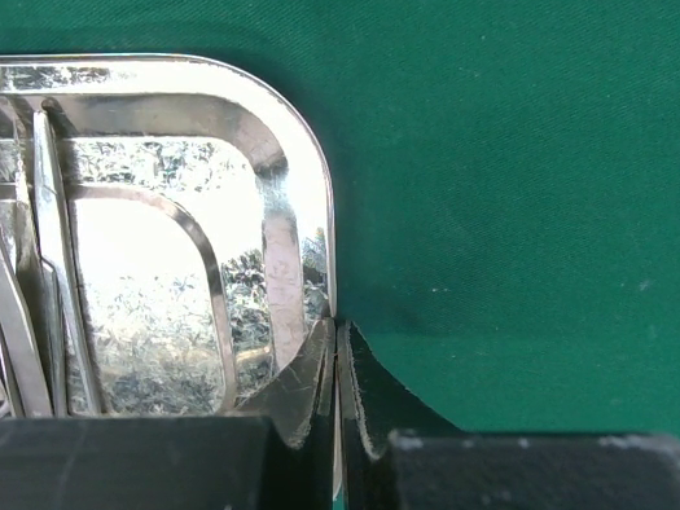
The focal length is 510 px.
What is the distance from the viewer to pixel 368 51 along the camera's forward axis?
0.385 feet

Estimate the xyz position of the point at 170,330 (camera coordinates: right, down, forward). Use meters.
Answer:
(-0.052, 0.023, 0.157)

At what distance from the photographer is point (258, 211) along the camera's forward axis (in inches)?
5.47

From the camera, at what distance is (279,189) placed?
134 millimetres

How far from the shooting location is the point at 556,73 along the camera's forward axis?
116 mm

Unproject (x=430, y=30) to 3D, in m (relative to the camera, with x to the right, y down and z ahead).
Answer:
(0.020, -0.050, 0.114)

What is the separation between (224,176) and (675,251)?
0.120 metres

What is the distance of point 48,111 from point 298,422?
0.106m

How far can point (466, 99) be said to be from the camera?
0.120m

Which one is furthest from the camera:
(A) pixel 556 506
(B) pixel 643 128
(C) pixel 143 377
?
(C) pixel 143 377

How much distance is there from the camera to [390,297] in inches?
5.78

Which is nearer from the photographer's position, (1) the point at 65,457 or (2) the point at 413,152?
(1) the point at 65,457

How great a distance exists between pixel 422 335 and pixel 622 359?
0.196 feet

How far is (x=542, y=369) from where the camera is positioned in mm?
153

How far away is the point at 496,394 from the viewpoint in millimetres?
160

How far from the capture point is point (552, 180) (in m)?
0.127

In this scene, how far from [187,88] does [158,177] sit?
2.7 centimetres

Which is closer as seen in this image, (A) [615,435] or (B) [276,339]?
(A) [615,435]

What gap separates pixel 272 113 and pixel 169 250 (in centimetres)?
5.1

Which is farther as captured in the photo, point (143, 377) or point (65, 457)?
point (143, 377)

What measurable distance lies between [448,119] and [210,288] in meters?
0.081

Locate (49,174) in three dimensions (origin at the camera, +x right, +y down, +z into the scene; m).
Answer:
(-0.077, -0.022, 0.135)

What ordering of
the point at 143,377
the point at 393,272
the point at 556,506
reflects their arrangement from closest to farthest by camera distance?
the point at 556,506, the point at 393,272, the point at 143,377
